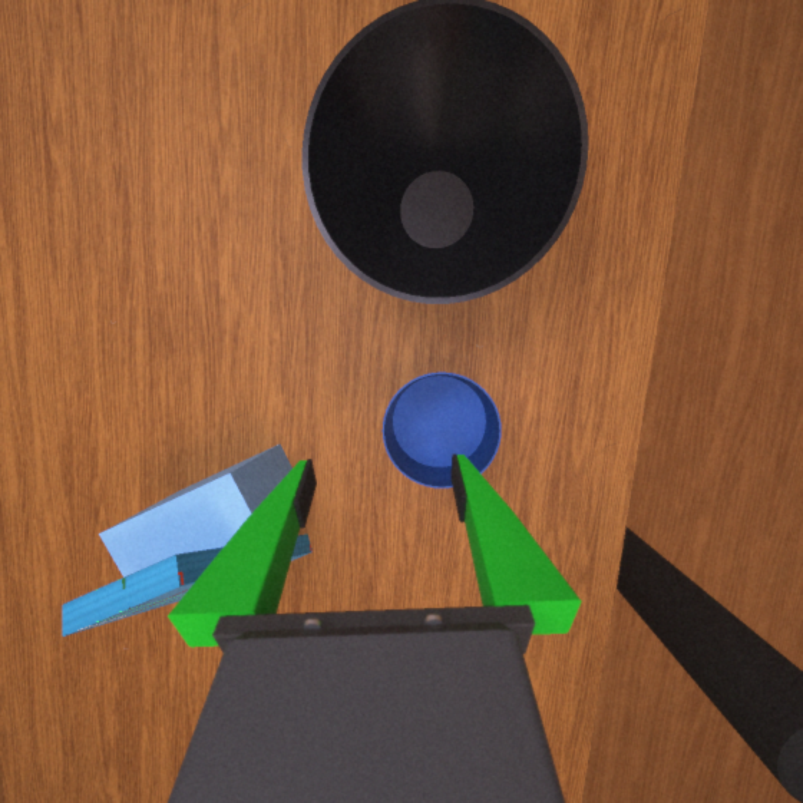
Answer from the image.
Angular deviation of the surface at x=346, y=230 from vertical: 34 deg
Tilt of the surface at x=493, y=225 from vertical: 39 deg
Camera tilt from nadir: 8 deg
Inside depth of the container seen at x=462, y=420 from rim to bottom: 4 cm
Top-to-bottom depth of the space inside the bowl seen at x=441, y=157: 7 cm
